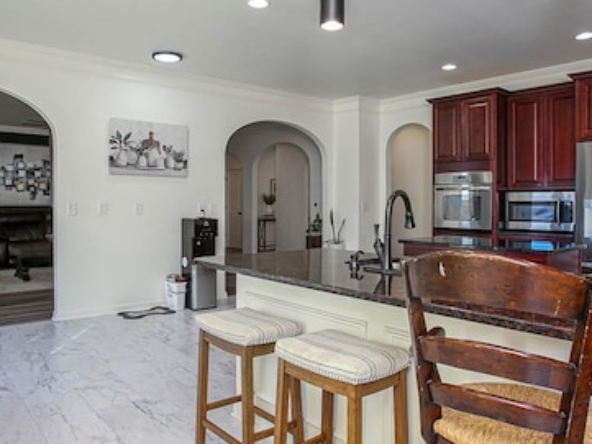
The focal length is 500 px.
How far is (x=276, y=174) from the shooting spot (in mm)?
9875

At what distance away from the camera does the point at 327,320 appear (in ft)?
7.24

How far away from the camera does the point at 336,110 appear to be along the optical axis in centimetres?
676

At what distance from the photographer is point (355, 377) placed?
1.59 meters

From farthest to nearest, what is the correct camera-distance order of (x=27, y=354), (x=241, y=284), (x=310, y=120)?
(x=310, y=120) > (x=27, y=354) > (x=241, y=284)

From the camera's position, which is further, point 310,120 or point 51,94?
point 310,120

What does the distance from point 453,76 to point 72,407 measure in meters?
4.69

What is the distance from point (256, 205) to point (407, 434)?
7809 mm

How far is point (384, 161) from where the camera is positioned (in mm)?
6842

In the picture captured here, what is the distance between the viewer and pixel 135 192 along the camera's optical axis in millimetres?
5200

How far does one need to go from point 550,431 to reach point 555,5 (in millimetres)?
3376

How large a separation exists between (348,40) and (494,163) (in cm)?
203

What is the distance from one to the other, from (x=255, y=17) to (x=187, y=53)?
1.15 meters

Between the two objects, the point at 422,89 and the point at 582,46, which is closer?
the point at 582,46

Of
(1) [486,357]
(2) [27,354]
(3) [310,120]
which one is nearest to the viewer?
(1) [486,357]

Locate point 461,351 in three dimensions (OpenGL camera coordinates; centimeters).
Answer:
(36, -28, -108)

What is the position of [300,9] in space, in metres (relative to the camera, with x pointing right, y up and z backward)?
(0.04, 1.50, -3.51)

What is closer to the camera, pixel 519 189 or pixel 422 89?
pixel 519 189

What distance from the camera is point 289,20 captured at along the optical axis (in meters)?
3.75

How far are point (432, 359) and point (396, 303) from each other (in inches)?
16.6

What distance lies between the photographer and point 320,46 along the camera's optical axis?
14.4ft

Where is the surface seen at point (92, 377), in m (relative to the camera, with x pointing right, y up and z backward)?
(-1.30, -1.00, -3.32)

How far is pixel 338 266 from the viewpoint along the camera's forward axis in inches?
92.6
